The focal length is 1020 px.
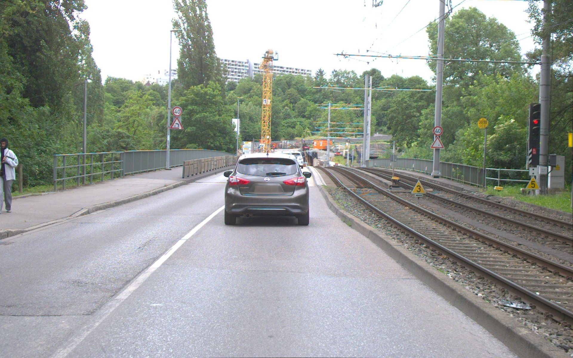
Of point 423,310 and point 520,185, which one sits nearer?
point 423,310

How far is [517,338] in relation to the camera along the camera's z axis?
790 centimetres

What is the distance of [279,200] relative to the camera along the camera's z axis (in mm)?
20131

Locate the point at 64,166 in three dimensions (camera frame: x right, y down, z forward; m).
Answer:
(-7.19, -0.28, 33.31)

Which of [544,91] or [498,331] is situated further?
[544,91]

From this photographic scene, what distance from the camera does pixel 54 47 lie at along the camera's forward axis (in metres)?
43.4

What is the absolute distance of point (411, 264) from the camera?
13.7 m

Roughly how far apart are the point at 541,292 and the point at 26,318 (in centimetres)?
750

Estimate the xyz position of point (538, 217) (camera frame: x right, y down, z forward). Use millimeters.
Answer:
(7315, 1218, 29441)

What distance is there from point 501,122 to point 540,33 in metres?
12.2

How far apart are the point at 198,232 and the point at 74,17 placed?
27.7 metres

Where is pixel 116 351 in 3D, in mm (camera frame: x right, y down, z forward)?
(-1316, 1366, 7997)

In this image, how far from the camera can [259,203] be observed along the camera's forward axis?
2016 cm

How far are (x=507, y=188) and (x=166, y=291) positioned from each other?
112ft

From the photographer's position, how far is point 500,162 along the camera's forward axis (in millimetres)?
48102

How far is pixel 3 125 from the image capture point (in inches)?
1380

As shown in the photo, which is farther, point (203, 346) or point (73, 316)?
point (73, 316)

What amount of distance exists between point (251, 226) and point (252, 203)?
0.74 m

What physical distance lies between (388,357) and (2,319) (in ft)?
12.5

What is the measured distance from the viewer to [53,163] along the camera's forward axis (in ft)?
126

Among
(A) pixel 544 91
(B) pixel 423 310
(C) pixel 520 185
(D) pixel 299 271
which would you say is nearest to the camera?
(B) pixel 423 310

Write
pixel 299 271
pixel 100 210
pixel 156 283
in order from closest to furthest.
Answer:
pixel 156 283 → pixel 299 271 → pixel 100 210

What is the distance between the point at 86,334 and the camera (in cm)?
882
